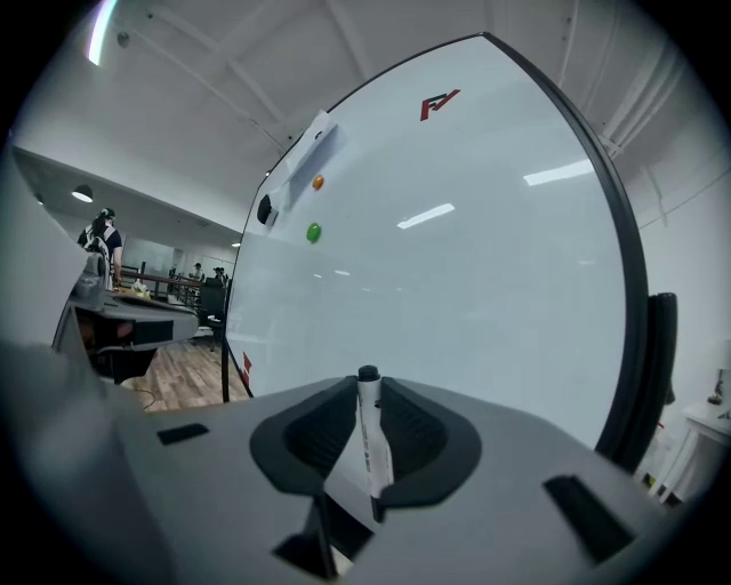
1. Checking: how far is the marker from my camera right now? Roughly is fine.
10 cm
